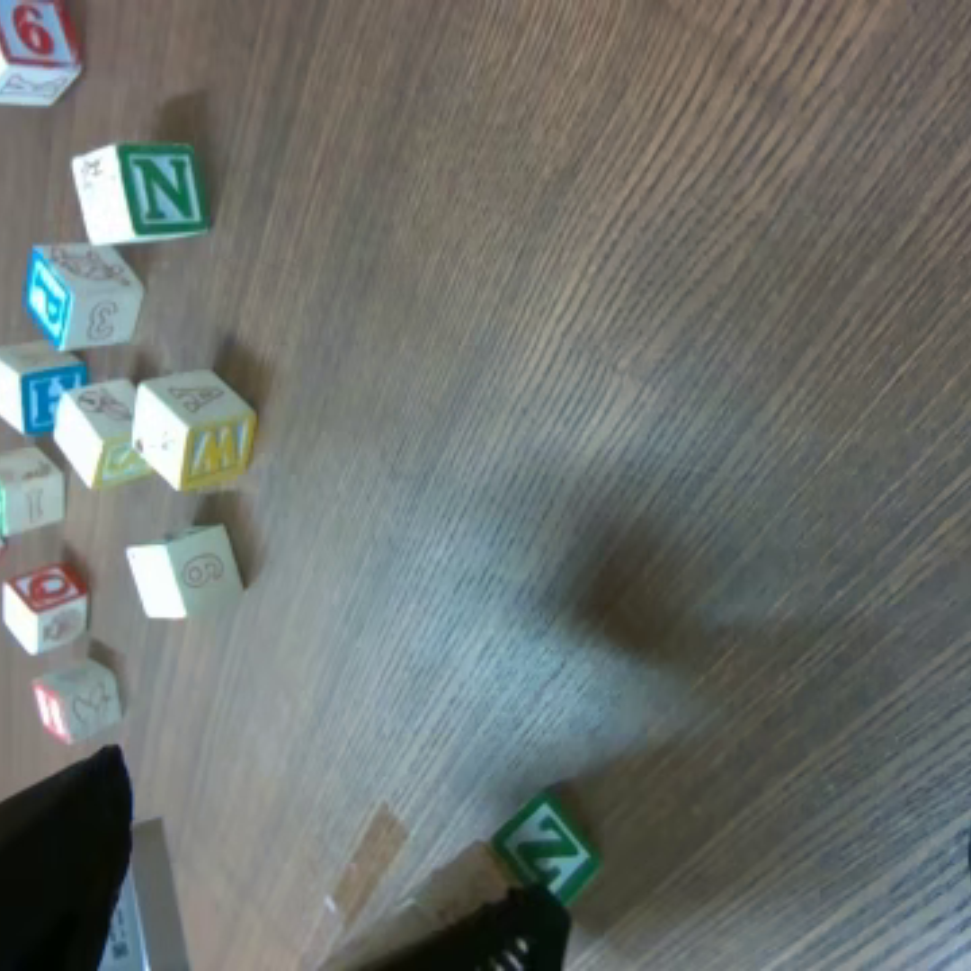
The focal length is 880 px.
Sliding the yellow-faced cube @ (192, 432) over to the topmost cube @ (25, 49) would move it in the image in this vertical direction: up.
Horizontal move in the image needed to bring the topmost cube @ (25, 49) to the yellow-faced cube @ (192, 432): right.
